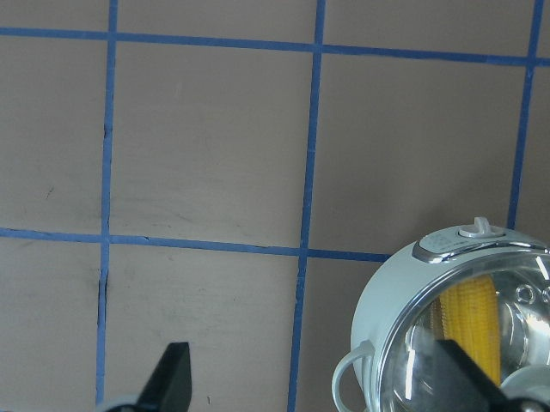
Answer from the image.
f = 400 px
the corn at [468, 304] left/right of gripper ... Right
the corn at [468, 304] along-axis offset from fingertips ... 21.2 cm
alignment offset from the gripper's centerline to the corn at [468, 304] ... Right: 16.9 cm, then down: 5.8 cm
